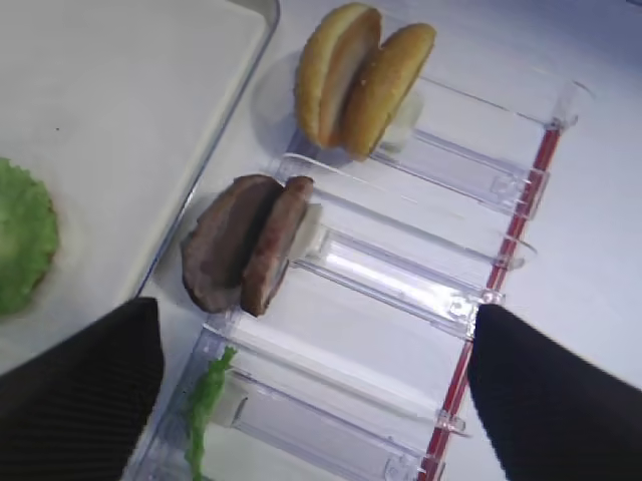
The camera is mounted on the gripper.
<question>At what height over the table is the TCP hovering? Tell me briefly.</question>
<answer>The tips are 0.230 meters up.</answer>
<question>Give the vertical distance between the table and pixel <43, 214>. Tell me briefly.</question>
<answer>Its height is 0.019 meters.</answer>
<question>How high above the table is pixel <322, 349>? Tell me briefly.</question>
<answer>It's 0.000 meters up.</answer>
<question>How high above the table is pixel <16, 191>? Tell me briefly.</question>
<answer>Its height is 0.021 meters.</answer>
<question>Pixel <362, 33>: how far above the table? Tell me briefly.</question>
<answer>Its height is 0.086 meters.</answer>
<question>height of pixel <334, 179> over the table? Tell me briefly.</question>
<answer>Its height is 0.000 meters.</answer>
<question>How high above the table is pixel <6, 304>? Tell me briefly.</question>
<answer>It's 0.021 meters up.</answer>
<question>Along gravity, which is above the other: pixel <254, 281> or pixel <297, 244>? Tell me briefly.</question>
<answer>It's pixel <254, 281>.</answer>
